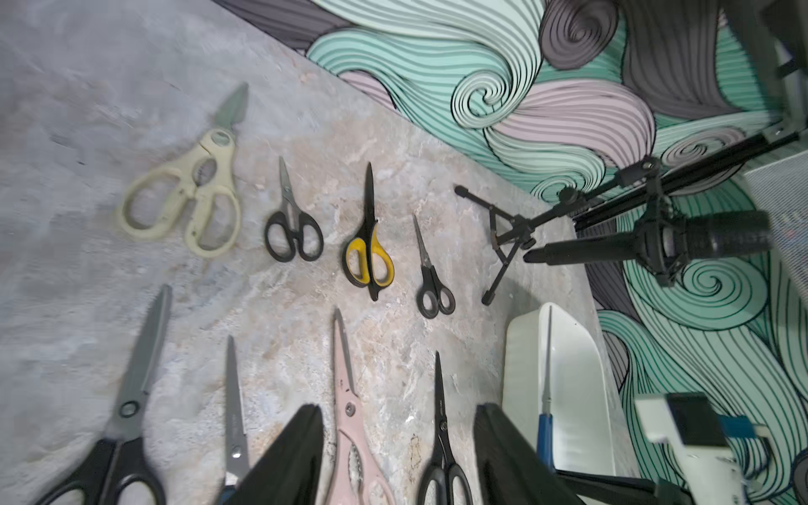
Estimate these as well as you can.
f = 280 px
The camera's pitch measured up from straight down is 42 deg.
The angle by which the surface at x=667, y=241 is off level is 38 deg.
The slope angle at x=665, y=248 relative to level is 37 deg.
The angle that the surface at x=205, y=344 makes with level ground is 0 deg.
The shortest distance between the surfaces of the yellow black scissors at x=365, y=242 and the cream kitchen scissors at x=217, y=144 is 10.8 cm.
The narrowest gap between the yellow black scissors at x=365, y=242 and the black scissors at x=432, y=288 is 4.9 cm.
